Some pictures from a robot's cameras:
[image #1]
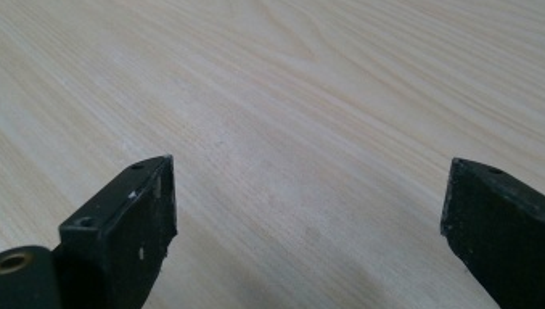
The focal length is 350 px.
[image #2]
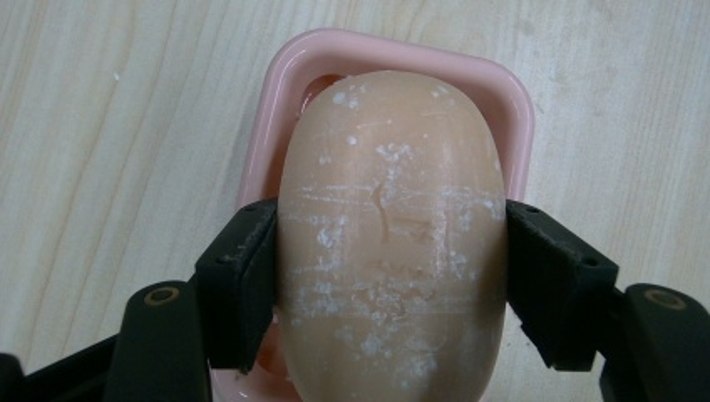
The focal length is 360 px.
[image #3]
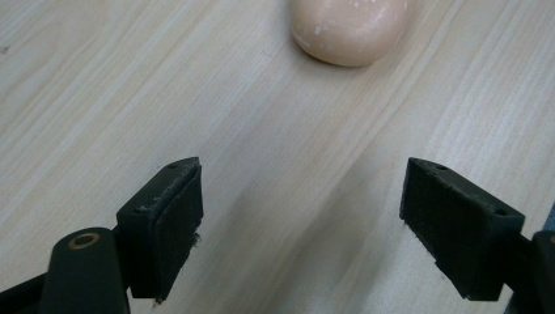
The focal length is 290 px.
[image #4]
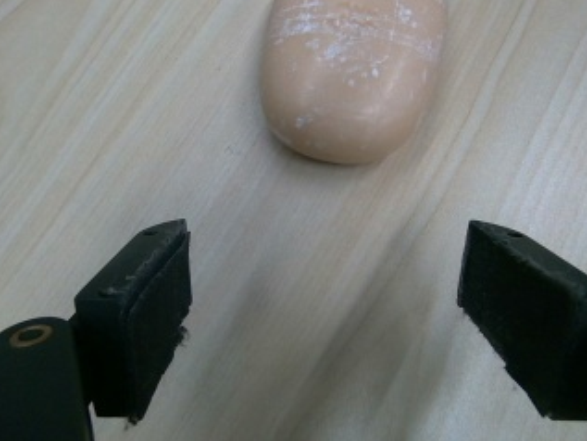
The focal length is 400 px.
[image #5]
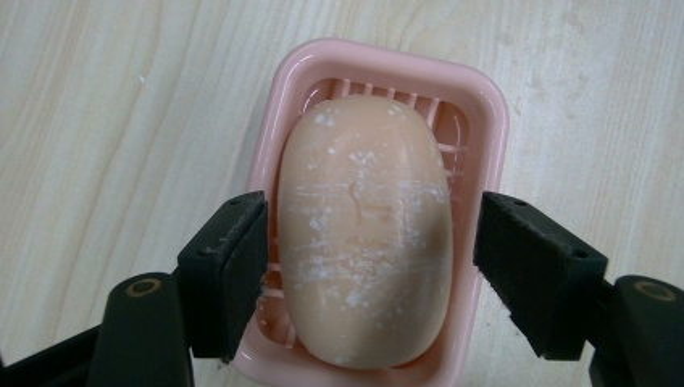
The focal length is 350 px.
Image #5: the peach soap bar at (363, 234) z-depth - 107mm
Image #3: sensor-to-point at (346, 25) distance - 122mm
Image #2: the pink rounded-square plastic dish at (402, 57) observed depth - 113mm
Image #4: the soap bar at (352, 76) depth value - 118mm
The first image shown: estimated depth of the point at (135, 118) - 161mm
